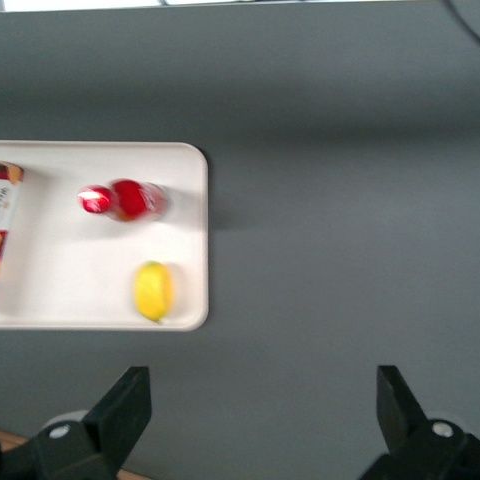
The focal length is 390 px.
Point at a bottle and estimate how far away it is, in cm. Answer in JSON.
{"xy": [129, 200], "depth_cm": 43.9}
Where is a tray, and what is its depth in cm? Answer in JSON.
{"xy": [71, 262], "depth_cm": 55.3}
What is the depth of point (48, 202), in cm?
54.8
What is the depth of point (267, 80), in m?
0.55
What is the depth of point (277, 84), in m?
0.55
